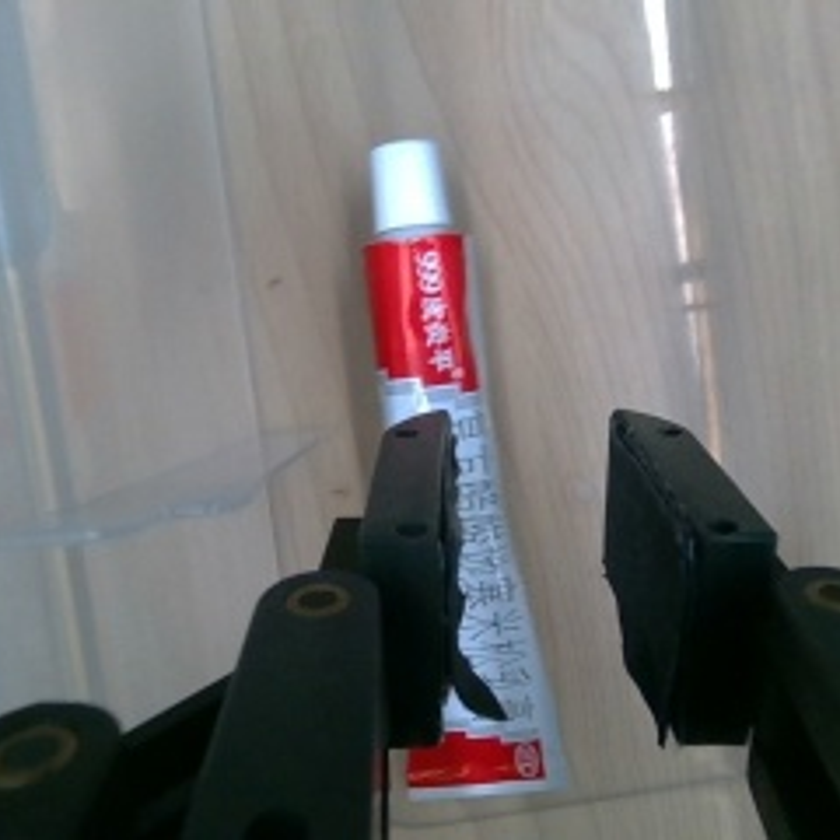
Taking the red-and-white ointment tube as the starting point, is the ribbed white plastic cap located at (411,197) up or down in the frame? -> up
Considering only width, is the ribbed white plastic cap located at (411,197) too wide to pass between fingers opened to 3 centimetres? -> no
